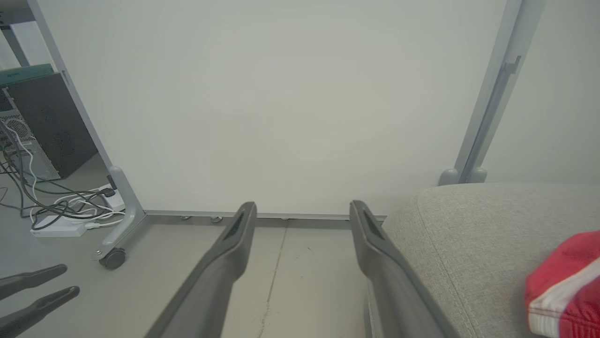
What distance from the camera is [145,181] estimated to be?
70.5cm

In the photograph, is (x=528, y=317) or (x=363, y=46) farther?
(x=363, y=46)

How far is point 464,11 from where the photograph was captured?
16.61 inches

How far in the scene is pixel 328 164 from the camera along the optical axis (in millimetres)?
626

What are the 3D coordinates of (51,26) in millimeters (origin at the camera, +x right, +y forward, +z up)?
(-560, 477, 365)

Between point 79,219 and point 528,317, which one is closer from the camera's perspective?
point 528,317

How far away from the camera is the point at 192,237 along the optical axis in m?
0.773

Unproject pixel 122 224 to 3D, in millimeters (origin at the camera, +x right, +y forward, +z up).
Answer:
(-560, 710, -112)

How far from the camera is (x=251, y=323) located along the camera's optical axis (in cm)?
52.9

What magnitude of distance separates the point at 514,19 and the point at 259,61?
0.515 m

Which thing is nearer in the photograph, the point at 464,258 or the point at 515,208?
the point at 464,258

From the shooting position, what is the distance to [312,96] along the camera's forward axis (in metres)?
0.531

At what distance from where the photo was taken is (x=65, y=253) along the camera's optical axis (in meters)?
0.726

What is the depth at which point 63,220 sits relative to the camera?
83.1cm

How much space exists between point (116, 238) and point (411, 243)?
79.1cm

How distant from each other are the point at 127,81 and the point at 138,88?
27mm

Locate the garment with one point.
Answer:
[565,287]

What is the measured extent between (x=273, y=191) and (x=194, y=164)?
9.47 inches
